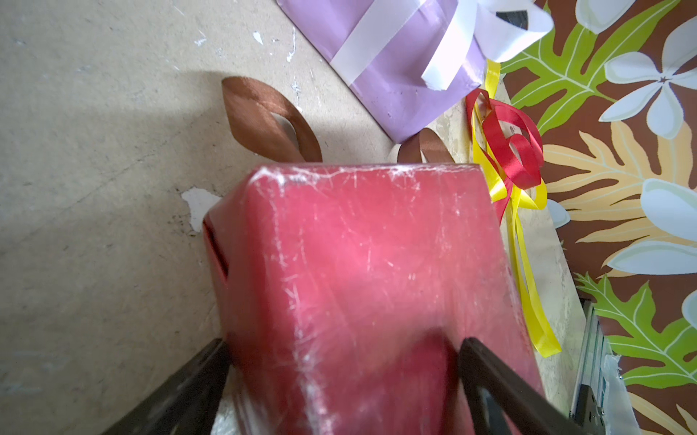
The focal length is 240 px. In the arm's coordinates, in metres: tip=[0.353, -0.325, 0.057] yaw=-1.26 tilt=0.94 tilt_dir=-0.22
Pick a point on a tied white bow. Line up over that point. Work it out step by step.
Tied white bow: pixel (502, 38)
Spot straight below the gripper: (347, 353)
Gap right in the picture ~ 0.083 m
Gap up in the picture ~ 0.161 m
Picture right, in the arm's axes = (cos(yaw), sin(yaw)) = (cos(-1.26), sin(-1.26)) = (0.306, -0.952)
Picture up, in the arm's axes = (-sin(yaw), cos(yaw)) = (0.952, 0.306)
Move = gap right * picture right + gap up * picture up = 0.083 * (0.306, -0.952) + 0.161 * (0.952, 0.306) = (0.179, -0.030) m
Goal = tip + move = (0.353, -0.325) + (0.179, -0.030) = (0.532, -0.355) m
Length of the move = sqrt(0.179**2 + (-0.030)**2) = 0.181 m
Lined up before moving (within 0.02 m)? 0.181 >= 0.02, so no
